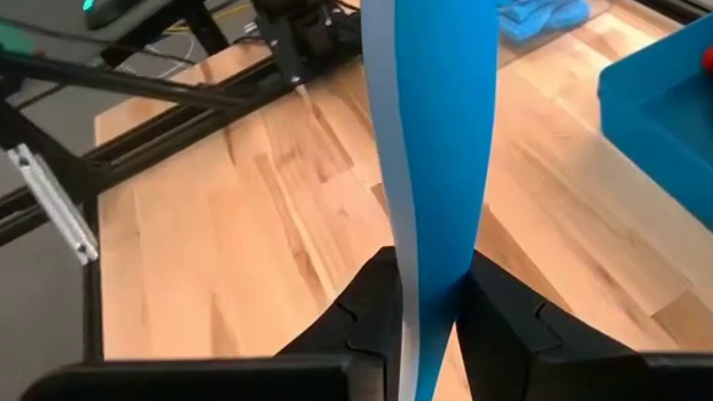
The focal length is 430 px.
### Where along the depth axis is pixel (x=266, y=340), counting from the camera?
Around 16.1 inches.

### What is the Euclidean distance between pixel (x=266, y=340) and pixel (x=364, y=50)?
Roughly 15.1 inches.

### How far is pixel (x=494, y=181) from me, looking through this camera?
16.8 inches or so.

